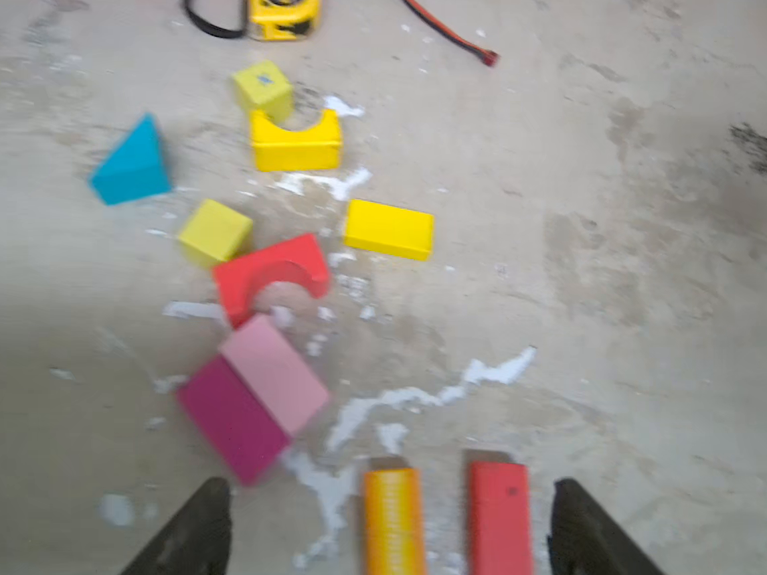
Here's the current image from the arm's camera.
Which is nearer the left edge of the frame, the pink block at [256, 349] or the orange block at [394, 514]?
the pink block

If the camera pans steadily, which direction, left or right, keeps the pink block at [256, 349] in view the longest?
left

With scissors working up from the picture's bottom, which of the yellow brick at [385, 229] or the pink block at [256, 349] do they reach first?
the pink block

